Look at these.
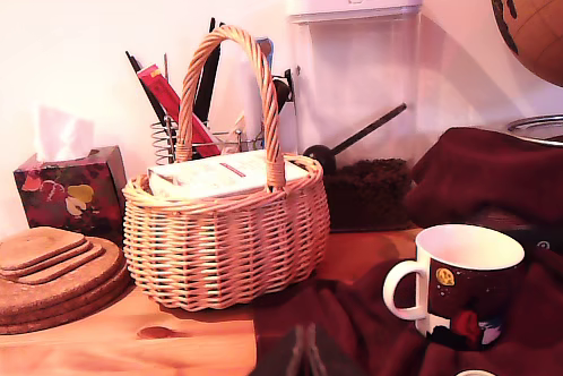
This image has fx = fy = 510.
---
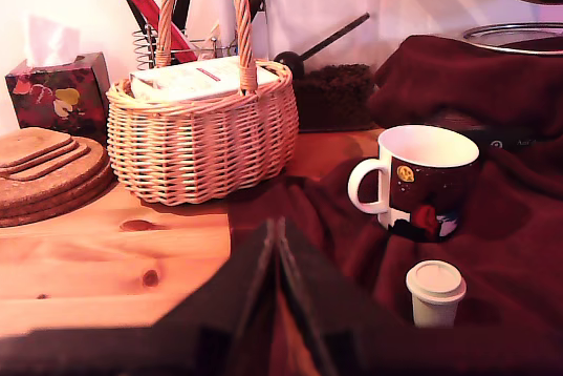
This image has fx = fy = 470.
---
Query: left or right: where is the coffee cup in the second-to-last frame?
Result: right
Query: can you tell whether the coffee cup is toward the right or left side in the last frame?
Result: right
